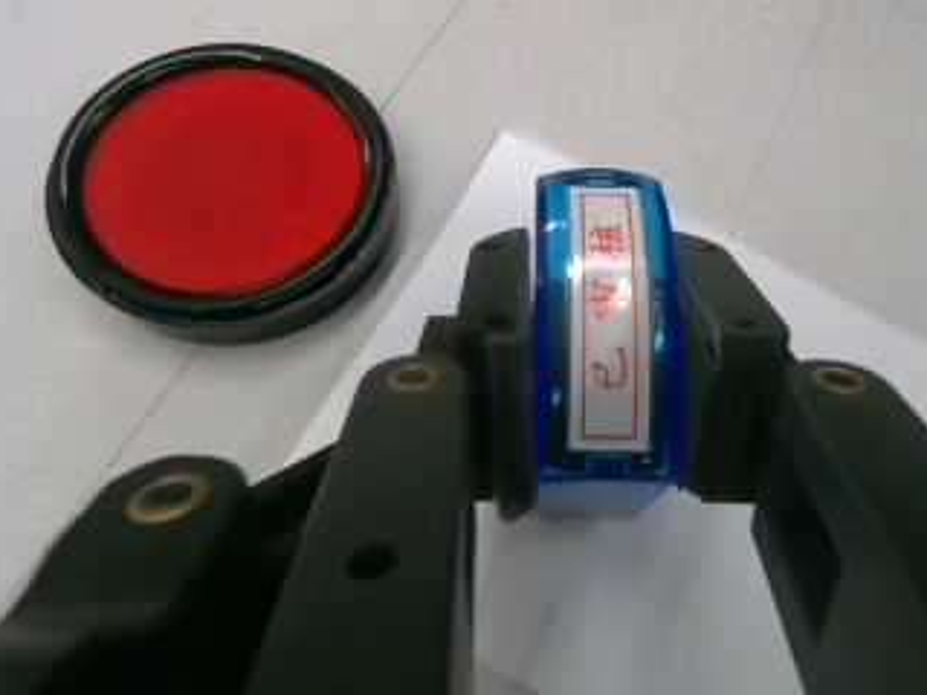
> Which side of the photo is the blue translucent plastic stamp not on, right or left?
a. right
b. left
b
> Measuring x from the photo's centre, increasing to the left, is the blue translucent plastic stamp's horizontal error positive or negative?
a. positive
b. negative
b
